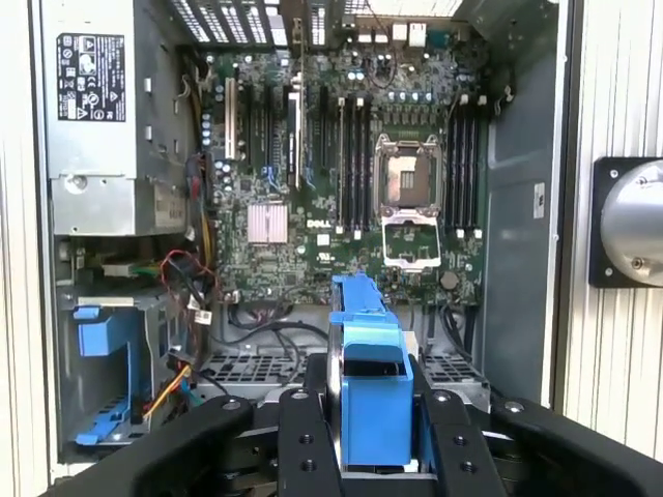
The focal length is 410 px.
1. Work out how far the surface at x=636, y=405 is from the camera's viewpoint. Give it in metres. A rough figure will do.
0.52 m
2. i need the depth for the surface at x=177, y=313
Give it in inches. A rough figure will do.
15 in
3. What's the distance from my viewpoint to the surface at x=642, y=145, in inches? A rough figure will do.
19 in
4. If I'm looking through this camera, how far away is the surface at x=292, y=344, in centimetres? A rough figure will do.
48 cm
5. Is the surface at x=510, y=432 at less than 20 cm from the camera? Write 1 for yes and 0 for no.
1
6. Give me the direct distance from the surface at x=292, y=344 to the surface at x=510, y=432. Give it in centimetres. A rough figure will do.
39 cm
